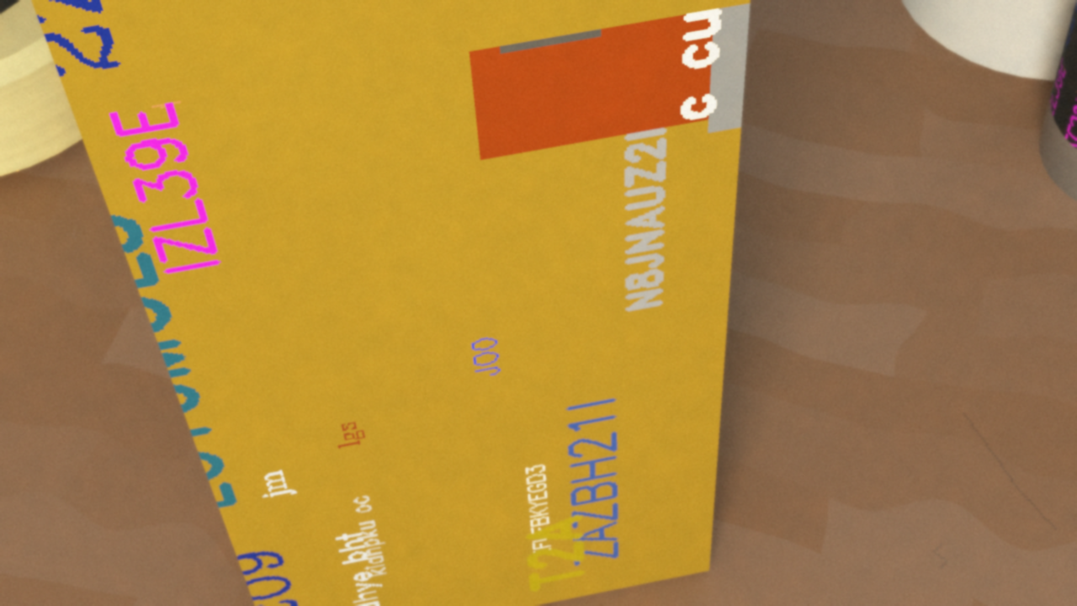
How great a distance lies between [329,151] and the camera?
0.753 feet

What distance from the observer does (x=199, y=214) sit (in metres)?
0.234

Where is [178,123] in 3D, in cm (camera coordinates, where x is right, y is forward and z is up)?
(-4.7, 22.0, 2.3)

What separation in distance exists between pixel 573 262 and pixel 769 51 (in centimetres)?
19.7

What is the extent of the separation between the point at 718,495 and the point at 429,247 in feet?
0.424

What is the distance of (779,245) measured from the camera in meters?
0.397

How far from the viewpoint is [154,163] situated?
0.225 meters

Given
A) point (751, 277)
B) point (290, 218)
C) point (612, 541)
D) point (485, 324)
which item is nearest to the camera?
point (290, 218)

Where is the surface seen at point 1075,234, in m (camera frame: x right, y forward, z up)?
(0.126, 0.395, 0.016)

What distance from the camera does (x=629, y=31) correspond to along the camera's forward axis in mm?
223

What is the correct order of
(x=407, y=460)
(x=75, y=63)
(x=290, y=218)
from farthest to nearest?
(x=407, y=460) → (x=290, y=218) → (x=75, y=63)

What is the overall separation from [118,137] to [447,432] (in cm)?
8.9

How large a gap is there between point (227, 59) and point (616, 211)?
0.066 m

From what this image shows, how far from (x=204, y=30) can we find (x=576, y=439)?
116 millimetres

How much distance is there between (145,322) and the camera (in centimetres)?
39.1

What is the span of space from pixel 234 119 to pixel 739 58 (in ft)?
0.226

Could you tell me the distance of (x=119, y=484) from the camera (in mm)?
364

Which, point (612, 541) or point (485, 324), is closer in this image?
point (485, 324)

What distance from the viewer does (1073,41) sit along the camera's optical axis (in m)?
0.380

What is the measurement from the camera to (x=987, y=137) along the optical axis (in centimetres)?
41.6

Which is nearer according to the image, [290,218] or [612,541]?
[290,218]

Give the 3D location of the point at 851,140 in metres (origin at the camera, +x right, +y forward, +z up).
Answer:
(0.078, 0.417, 0.040)

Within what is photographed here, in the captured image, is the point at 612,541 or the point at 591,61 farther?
the point at 612,541
